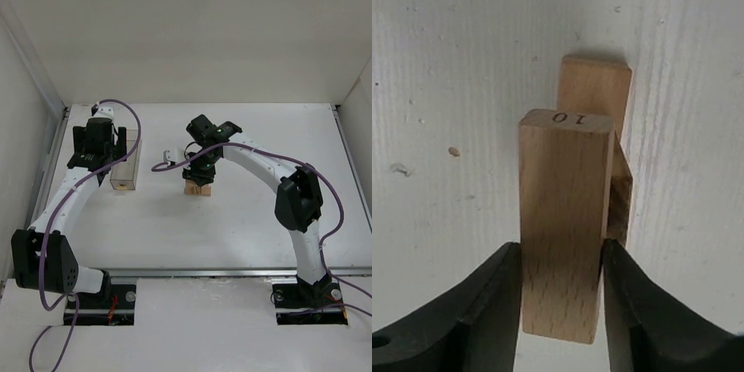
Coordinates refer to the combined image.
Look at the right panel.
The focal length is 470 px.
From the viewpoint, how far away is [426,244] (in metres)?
0.248

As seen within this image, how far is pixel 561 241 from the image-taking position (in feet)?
0.458

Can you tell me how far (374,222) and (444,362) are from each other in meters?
0.192

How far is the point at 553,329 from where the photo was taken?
6.06 inches

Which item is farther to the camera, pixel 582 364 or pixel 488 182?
pixel 582 364

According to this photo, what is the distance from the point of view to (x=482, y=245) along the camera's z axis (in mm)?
248

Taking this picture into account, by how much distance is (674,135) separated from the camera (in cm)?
22.3

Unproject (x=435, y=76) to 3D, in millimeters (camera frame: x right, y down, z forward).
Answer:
(-54, -49, 212)

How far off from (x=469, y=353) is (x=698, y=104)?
0.172 m

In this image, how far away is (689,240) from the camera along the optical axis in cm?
24.6

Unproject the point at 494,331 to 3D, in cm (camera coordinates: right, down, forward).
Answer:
(-1.4, 3.1, 10.2)

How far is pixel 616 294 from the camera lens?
10.0cm

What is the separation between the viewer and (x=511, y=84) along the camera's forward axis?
0.214 meters

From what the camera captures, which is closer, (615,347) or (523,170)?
(615,347)

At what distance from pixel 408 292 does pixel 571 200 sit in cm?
16.2

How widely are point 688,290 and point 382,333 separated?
0.207 metres
